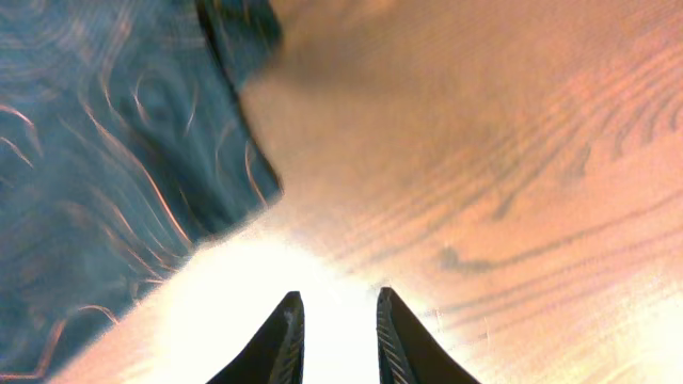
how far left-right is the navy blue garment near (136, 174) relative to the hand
left by 139 mm

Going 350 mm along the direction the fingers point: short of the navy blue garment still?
no

